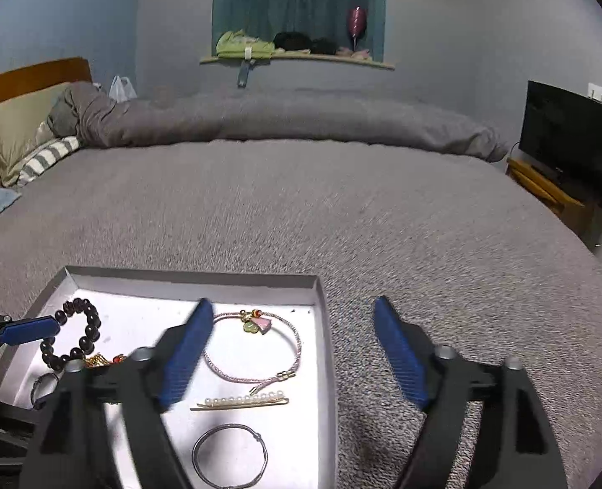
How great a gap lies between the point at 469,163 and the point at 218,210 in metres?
0.682

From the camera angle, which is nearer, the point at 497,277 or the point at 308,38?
the point at 497,277

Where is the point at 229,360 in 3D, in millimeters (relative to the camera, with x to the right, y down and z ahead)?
(-53, 88, 176)

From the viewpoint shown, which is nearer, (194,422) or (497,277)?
(194,422)

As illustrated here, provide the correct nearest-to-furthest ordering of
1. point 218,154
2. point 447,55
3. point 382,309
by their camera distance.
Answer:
point 382,309 < point 218,154 < point 447,55

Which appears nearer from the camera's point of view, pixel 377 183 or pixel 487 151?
pixel 377 183

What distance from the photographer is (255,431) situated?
13.2cm

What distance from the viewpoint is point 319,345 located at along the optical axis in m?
0.176

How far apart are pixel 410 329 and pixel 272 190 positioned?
360mm

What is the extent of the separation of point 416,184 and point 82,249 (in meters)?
0.579

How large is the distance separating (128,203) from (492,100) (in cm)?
227.9

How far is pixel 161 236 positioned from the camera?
30.7cm

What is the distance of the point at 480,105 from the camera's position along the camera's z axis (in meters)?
1.517

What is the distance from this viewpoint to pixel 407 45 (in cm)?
154.3

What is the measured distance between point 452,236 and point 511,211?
0.223 metres

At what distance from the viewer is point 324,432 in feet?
0.399

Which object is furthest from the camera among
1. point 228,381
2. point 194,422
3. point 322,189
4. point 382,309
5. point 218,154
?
point 218,154

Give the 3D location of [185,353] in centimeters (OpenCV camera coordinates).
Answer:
(-4.0, 3.9, 7.9)

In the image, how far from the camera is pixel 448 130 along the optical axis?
0.640 metres

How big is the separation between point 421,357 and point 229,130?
0.718 metres

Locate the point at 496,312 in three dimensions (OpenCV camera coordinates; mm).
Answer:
(203, 71, 204)

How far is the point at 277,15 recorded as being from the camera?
69.99 inches

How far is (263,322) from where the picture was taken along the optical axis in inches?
7.80
